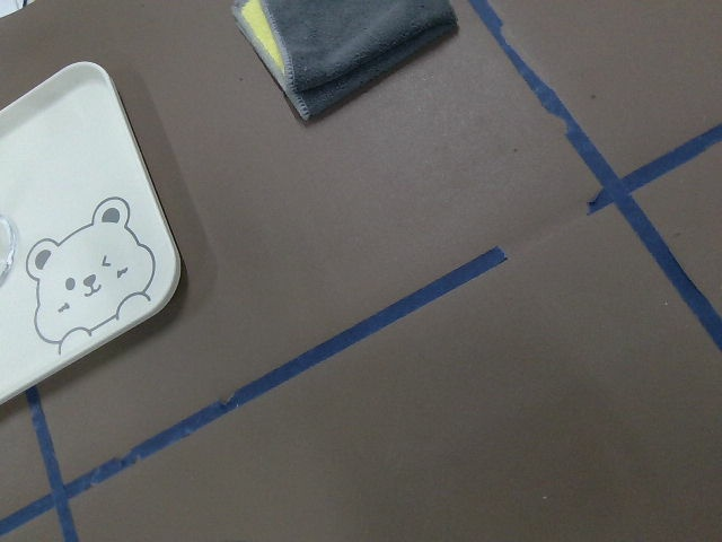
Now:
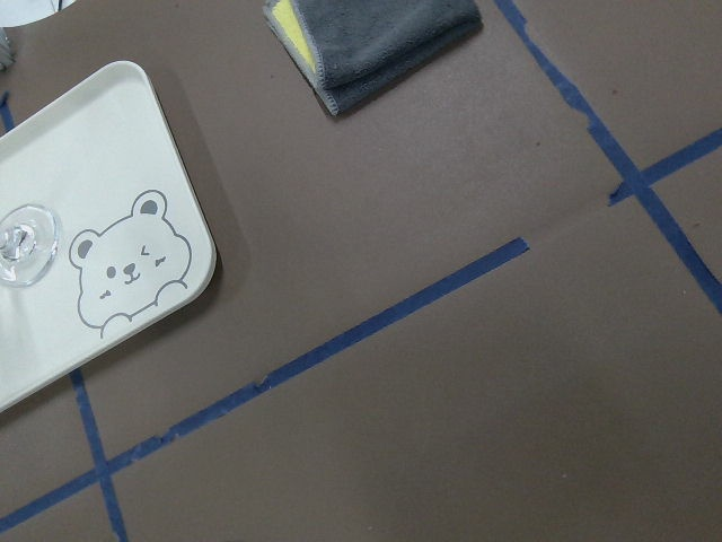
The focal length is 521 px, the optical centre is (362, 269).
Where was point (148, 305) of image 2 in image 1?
[109, 319]
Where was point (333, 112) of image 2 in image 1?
[304, 116]
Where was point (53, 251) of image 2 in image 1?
[9, 261]
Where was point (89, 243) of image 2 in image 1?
[47, 253]
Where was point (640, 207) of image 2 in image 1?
[620, 215]
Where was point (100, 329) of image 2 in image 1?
[58, 344]
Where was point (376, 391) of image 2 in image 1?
[349, 408]
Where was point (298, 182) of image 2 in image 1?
[268, 189]
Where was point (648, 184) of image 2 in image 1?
[628, 192]
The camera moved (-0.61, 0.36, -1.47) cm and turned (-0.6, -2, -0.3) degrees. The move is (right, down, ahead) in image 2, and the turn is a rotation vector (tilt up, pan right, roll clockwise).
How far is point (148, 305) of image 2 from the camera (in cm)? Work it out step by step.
Match in image 1: (109, 319)
Lens distortion: small
Without the rotation = (109, 319) rotated by (0.6, 2, 0.3) degrees = (131, 311)
Shift in x = 131 - 148 = -17 px
Pixels from centre = 131 - 362 = -231 px
Depth = (focal length × move right - pixels from centre × move ahead) / shift = (521 × (-0.61) - (-231) × (-1.47)) / (-17) = (-317.81 - 339.57) / (-17) = -657.38 / (-17) = 38.7 cm
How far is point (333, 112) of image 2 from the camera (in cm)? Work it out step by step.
Match in image 1: (304, 116)
Lens distortion: small
Without the rotation = (304, 116) rotated by (0.6, 2, 0.3) degrees = (323, 110)
Shift in x = 323 - 333 = -10 px
Pixels from centre = 323 - 362 = -39 px
Depth = (focal length × move right - pixels from centre × move ahead) / shift = (521 × (-0.61) - (-39) × (-1.47)) / (-10) = (-317.81 - 57.33) / (-10) = -375.14 / (-10) = 37.5 cm
